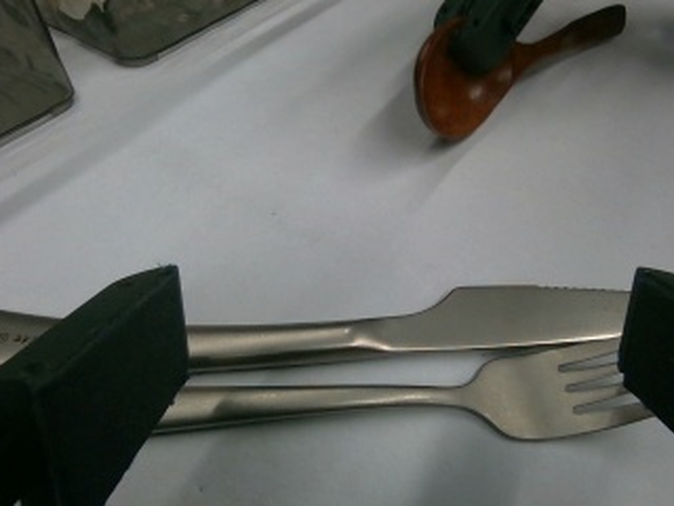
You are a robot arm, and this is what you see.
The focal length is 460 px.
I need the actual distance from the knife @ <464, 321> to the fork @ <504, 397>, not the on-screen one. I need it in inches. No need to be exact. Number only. 1
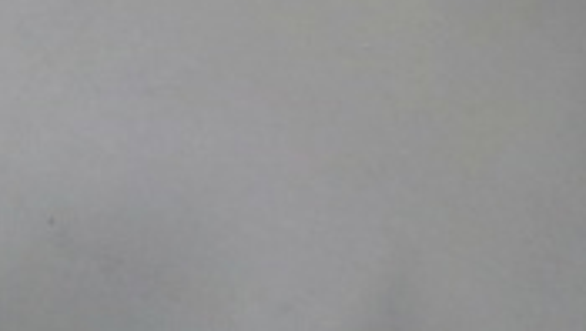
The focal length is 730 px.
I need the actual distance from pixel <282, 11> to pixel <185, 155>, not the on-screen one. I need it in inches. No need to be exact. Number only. 3
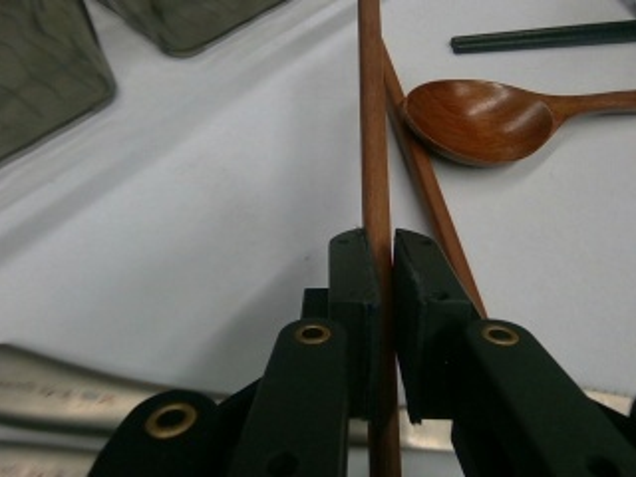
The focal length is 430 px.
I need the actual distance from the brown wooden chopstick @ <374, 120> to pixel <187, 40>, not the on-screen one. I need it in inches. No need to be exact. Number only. 4
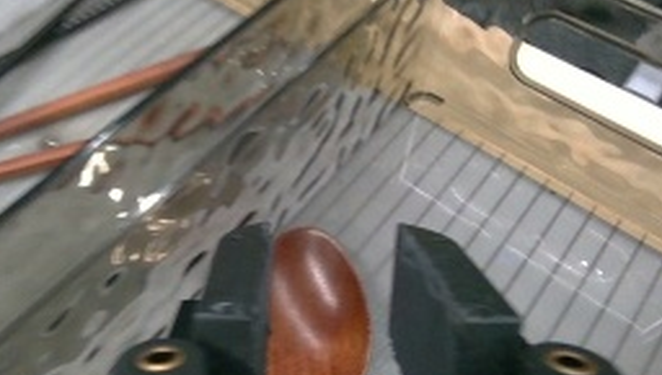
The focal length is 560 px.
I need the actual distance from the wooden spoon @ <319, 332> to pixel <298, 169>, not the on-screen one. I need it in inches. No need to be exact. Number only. 2
